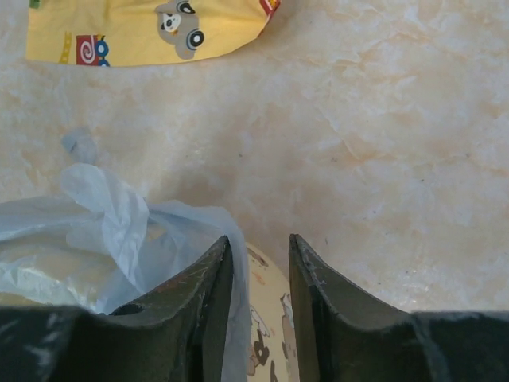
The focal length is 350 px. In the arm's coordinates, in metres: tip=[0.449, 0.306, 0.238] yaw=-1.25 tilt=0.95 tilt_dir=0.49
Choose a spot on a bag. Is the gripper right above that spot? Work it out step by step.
Bag: at (83, 248)
Spot straight below the gripper: (312, 224)
Gap right in the image: about -0.074 m
Gap up in the image: about -0.003 m
Image right, in the arm's axes = (cos(yaw), sin(yaw)) = (cos(-1.25), sin(-1.25)) = (0.315, -0.949)
Image up, in the arm's axes = (-sin(yaw), cos(yaw)) = (0.949, 0.315)
Move = gap right * image right + gap up * image up = -0.074 * (0.315, -0.949) + (-0.003) * (0.949, 0.315) = (-0.026, 0.069) m
Target = tip + move = (0.449, 0.306) + (-0.026, 0.069) = (0.423, 0.375) m
Length of the move = sqrt((-0.026)^2 + 0.069^2) = 0.074 m
Lined up (within 0.02 m)? 0.074 >= 0.02, so no
